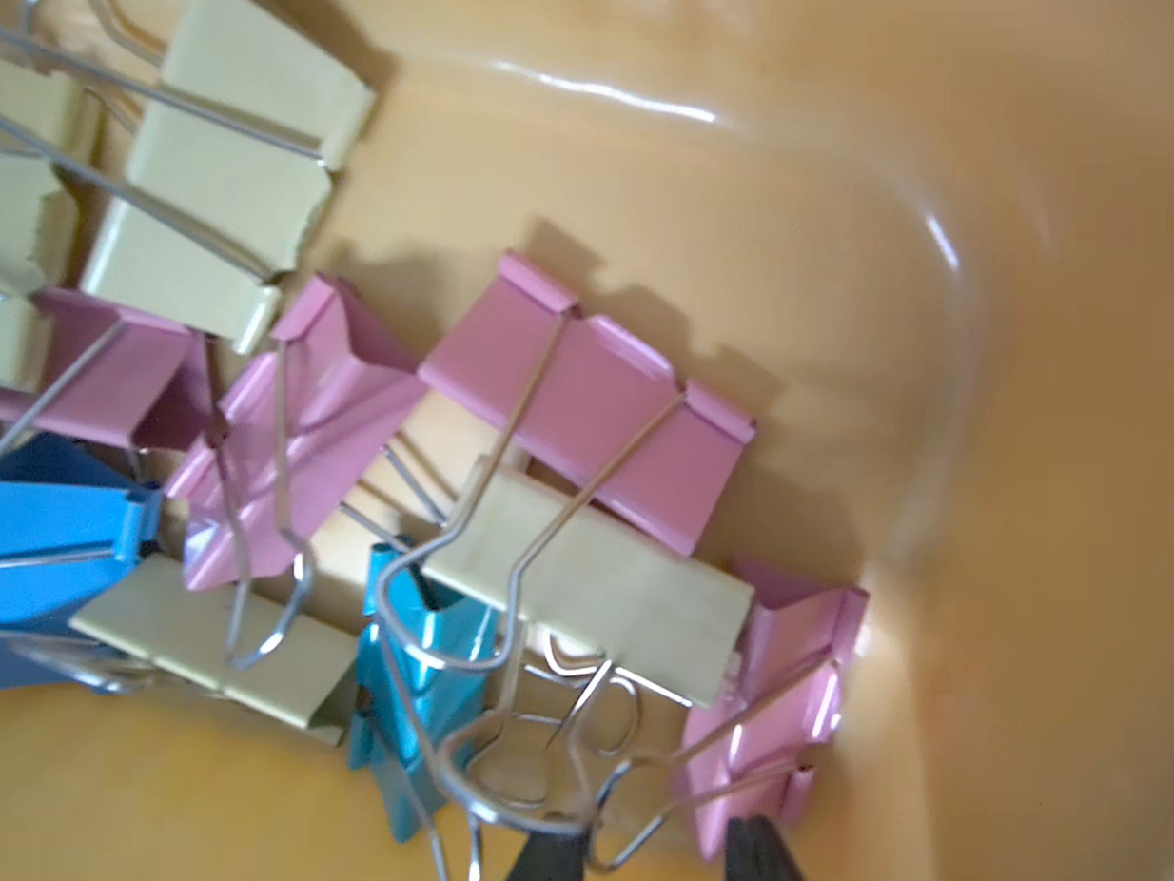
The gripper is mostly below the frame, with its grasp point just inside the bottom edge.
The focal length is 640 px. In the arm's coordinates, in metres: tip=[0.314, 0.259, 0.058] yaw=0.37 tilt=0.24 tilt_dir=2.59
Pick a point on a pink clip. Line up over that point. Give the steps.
Pink clip: at (774, 683)
Spot straight below the gripper: (671, 691)
Offset right in the picture ≈ 0.020 m
Offset up in the picture ≈ 0.011 m
Picture right, in the arm's axes = (cos(yaw), sin(yaw)) = (cos(0.37), sin(0.37)) = (0.932, 0.362)
Picture up, in the arm's axes = (-sin(yaw), cos(yaw)) = (-0.362, 0.932)
Move = offset right * picture right + offset up * picture up = 0.020 * (0.932, 0.362) + 0.011 * (-0.362, 0.932) = (0.015, 0.017) m
New position = tip + move = (0.314, 0.259) + (0.015, 0.017) = (0.329, 0.276) m
Length of the move = sqrt(0.015^2 + 0.017^2) = 0.023 m
Lined up before the move (within 0.02 m)? 0.023 >= 0.02, so no
